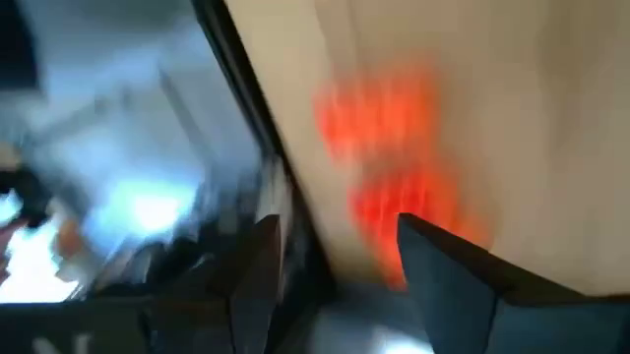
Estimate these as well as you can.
Give me the depth of the spot at pixel (209, 42). Give it in meters.
Answer: 0.223
The spot at pixel (584, 241) is how far from the camera in meters?
Answer: 0.156
What's the camera's distance to the spot at pixel (493, 189) in meters?
Answer: 0.168
